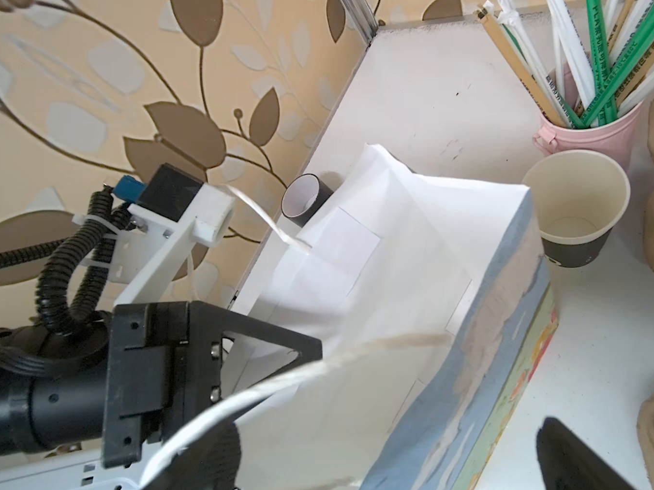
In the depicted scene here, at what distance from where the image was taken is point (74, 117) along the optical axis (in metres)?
0.52

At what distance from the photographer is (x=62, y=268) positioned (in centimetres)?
17.7

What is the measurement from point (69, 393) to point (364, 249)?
0.16m

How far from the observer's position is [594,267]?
12.24 inches

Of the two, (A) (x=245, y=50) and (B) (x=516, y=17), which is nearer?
(B) (x=516, y=17)

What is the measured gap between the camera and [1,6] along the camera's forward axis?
46.1 cm

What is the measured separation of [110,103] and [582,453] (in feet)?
2.12

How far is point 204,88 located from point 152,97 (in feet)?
0.28

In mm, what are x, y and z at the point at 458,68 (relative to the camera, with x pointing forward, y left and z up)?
(546, -233, 293)

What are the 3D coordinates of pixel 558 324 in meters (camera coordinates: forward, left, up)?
(0.309, -0.249, -0.081)

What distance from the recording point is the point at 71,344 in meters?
0.18

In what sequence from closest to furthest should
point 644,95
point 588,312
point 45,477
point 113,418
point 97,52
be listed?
1. point 113,418
2. point 644,95
3. point 588,312
4. point 45,477
5. point 97,52

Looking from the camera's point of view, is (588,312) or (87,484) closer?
(588,312)

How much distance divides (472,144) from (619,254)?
0.809ft

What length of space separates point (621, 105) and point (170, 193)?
0.39m

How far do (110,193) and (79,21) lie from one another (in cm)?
43.3

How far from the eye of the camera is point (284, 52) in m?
0.69

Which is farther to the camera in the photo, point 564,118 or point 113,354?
point 564,118

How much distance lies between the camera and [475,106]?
1.616 ft

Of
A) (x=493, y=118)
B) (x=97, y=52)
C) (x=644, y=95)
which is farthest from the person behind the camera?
(x=97, y=52)

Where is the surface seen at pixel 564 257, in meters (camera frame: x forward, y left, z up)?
(0.292, -0.241, -0.012)

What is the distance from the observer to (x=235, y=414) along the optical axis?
18.7 centimetres

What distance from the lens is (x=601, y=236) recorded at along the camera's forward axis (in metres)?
0.24
